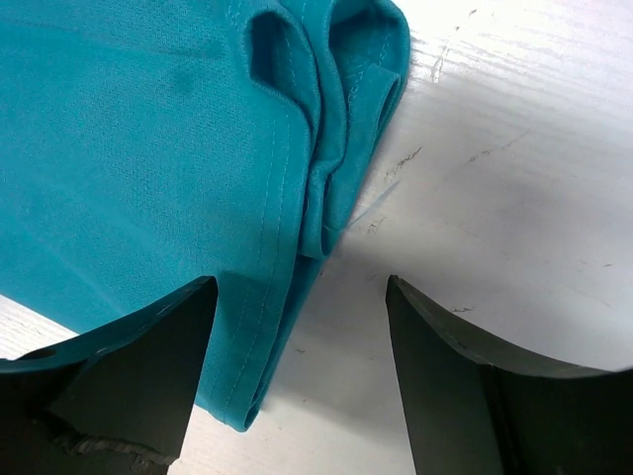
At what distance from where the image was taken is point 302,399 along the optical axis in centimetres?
18.0

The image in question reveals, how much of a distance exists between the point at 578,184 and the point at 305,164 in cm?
8.7

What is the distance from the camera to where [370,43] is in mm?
117

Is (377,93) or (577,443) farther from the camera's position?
(377,93)

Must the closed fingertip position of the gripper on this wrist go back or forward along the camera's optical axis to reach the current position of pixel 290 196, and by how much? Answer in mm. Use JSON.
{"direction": "back", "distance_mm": 18}

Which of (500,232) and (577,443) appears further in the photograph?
(500,232)

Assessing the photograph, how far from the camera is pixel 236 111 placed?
0.433 feet

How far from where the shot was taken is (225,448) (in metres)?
0.205

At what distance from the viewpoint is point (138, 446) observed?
86mm

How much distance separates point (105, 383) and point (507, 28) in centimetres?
13.8

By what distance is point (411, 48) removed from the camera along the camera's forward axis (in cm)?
12.1

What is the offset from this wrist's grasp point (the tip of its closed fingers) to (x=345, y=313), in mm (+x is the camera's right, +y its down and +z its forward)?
(18, 12, 9)

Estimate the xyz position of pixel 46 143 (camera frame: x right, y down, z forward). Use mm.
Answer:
(-112, -41, 159)

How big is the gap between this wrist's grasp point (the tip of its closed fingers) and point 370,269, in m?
0.028

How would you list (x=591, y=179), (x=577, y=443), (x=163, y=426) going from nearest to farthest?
(x=577, y=443) < (x=163, y=426) < (x=591, y=179)

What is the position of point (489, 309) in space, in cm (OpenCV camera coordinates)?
(6.4, 2.4, 14.3)

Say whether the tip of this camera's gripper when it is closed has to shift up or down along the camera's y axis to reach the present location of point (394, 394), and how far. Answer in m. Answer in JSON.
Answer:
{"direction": "down", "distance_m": 0.049}

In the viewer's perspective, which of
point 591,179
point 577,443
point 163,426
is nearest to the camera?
point 577,443

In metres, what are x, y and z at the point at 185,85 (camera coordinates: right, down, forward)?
(-0.046, -0.055, 0.135)

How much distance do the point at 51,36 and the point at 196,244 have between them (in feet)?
0.304

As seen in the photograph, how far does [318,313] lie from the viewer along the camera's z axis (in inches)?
6.38

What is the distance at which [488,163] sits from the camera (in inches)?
4.99

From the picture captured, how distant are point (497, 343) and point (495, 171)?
0.065 meters

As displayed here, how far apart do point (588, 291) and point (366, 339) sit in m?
0.082

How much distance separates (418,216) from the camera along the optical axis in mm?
138

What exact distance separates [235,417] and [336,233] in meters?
0.092

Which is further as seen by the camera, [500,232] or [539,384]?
[500,232]
